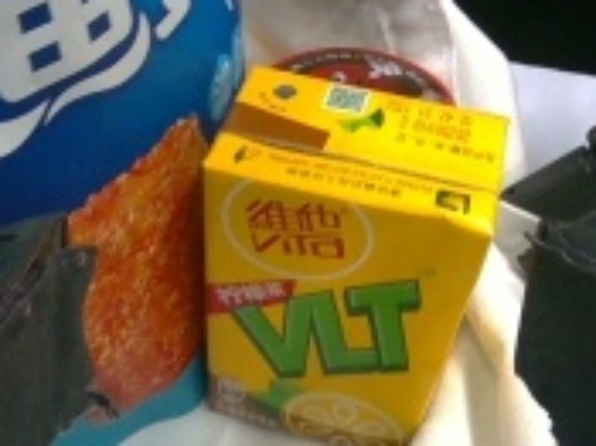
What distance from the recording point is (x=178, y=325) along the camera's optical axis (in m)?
0.204

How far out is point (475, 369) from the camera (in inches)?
8.53

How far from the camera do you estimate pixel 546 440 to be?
187mm

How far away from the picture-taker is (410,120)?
0.173 metres

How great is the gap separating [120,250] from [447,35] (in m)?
0.146

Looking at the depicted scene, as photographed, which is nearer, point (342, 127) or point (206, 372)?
point (342, 127)

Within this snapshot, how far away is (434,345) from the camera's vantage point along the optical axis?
18.2 centimetres

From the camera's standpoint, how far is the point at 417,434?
0.206 m

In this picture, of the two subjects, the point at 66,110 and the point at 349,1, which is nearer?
the point at 66,110

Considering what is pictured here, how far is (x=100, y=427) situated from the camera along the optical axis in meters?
0.208

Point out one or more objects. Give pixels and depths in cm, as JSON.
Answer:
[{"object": "big blue snack bag", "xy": [22, 56], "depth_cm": 12.4}, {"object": "yellow VLT lemon tea carton", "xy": [352, 284], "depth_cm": 17.5}]

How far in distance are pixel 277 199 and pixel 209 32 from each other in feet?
0.160

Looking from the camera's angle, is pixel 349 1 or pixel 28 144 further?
pixel 349 1

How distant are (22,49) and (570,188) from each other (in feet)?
0.639

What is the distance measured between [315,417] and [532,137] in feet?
0.612

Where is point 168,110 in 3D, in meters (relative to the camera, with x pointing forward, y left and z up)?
(0.167, 0.030, 0.025)

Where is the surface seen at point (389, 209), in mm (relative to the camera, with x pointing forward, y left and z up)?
(155, -19, 3)

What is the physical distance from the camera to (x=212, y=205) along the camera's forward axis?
16.7 centimetres
